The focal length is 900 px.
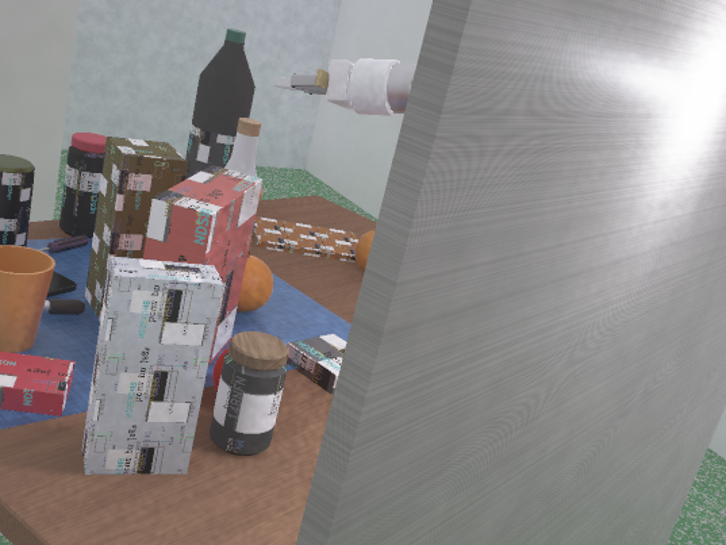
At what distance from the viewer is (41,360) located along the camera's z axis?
0.900 meters

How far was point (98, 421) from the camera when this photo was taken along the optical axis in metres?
0.768

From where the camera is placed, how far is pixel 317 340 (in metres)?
1.095

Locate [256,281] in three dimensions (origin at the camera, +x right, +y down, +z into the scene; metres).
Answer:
(-0.137, 0.012, 1.149)

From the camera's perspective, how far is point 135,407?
0.775 metres

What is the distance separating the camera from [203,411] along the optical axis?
929 mm

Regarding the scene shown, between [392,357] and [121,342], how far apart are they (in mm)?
351

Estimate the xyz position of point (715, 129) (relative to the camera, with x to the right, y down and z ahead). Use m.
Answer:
(0.301, -0.122, 0.759)

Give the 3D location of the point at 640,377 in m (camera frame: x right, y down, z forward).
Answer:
(0.278, 0.106, 0.892)

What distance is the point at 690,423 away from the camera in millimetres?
1200

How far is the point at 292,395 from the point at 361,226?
2.337 feet

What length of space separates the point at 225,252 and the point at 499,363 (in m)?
0.441

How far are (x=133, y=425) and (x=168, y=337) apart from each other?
8.9 centimetres

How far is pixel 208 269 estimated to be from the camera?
2.551 feet

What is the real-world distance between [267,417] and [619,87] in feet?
1.522

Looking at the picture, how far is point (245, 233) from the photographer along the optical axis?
3.341 ft

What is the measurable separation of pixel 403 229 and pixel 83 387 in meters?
0.587

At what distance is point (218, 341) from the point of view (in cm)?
103.6
